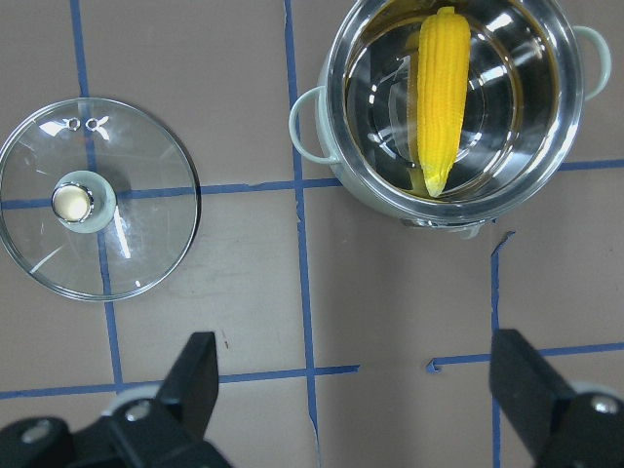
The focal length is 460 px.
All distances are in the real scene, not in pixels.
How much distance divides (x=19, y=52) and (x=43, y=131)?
8.9 centimetres

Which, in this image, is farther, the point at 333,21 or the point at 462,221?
the point at 333,21

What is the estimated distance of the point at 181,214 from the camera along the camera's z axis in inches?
21.19

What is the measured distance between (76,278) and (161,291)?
0.328 ft

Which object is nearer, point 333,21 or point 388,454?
point 333,21

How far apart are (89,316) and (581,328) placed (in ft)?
2.012

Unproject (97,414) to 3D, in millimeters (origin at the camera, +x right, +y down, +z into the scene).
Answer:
(-276, 226, 563)

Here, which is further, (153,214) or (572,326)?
(572,326)

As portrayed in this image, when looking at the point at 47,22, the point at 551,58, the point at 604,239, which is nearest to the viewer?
the point at 551,58

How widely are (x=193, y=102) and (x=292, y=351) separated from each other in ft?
1.048

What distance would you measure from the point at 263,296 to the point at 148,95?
0.885 feet

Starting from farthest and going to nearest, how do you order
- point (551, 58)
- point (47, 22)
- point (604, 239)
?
point (604, 239), point (47, 22), point (551, 58)

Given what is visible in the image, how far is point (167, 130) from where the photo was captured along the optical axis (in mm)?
525

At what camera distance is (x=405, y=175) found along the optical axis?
20.08 inches

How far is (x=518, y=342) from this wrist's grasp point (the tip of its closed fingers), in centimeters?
5.4

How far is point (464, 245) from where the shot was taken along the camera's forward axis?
1.836ft

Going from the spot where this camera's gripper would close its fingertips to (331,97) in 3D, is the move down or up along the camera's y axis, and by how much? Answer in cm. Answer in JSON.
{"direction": "up", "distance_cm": 15.7}

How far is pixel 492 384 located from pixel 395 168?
38.5cm

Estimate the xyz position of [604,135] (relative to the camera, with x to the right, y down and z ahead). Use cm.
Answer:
(34.6, -11.8, 55.2)

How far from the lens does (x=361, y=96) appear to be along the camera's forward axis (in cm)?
48.6

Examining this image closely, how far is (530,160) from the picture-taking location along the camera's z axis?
0.436 m

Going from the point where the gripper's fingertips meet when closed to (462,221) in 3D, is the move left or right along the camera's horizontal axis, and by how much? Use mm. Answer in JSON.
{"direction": "right", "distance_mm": 121}

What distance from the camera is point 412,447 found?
1.937 ft

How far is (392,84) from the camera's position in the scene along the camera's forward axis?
505 mm

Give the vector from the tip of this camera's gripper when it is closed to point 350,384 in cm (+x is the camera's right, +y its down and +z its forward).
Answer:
(2.7, 15.3, 41.6)

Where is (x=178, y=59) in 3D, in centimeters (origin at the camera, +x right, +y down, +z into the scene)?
(-16.0, -19.6, 51.6)

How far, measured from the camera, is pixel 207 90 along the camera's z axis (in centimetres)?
52.2
